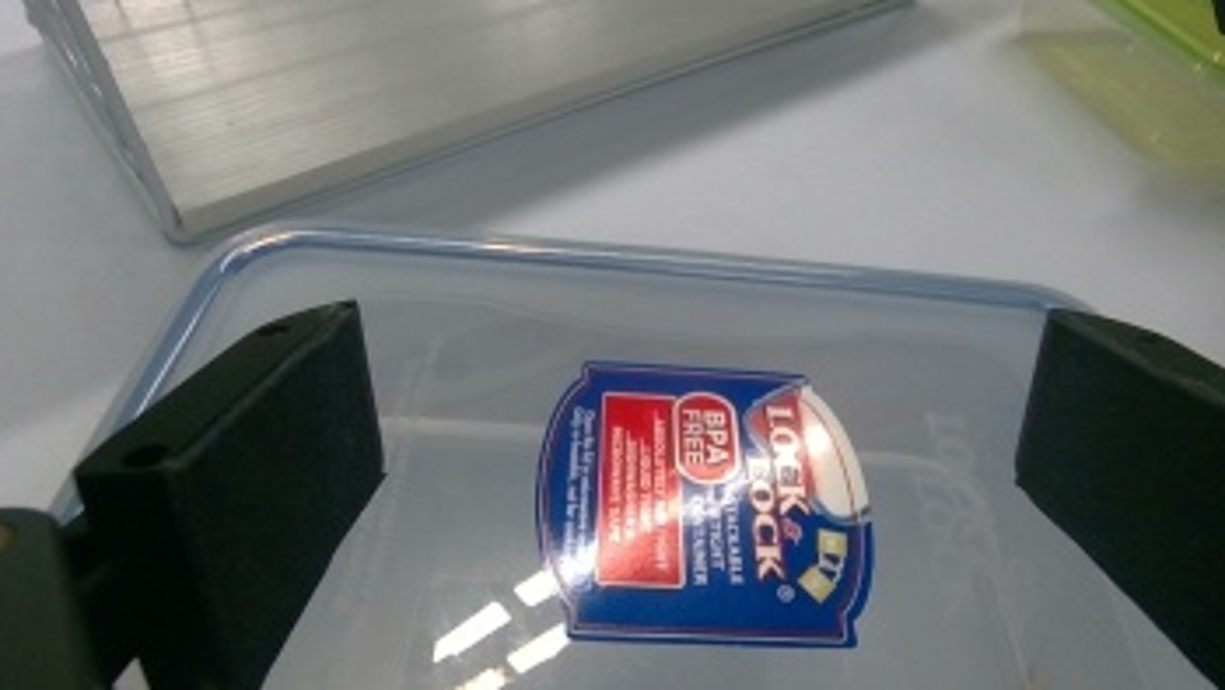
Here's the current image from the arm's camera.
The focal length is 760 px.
[request] open gripper how much for the blue-and-red label?
[reply] About 2.1 in.
[request] How far does the blue-and-red label lie from the point of view of this shot?
[reply] About 4.8 in.
[request] What's the length of the vector from the blue-and-red label at column 701, row 502 to the green container at column 1191, row 22?
[reply] About 13.1 in.
